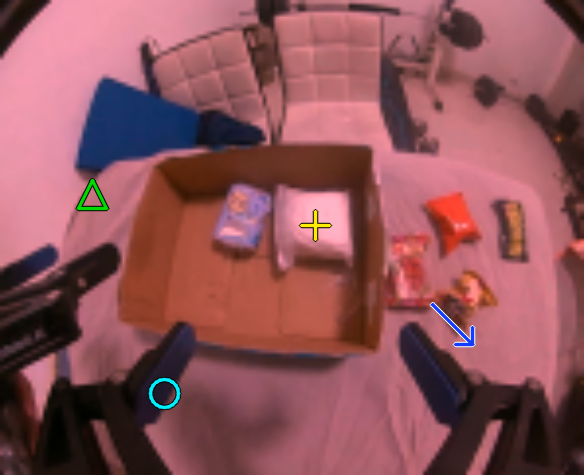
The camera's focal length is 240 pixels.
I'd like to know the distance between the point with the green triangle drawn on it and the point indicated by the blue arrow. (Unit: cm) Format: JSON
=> {"value_cm": 85.4}
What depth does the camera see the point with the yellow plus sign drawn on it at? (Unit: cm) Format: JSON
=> {"value_cm": 31.2}
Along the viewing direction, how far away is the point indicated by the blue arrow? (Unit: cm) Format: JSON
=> {"value_cm": 27.6}
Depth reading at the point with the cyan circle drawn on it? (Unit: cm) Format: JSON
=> {"value_cm": 7.0}
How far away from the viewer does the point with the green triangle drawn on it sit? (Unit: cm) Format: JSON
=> {"value_cm": 46.1}
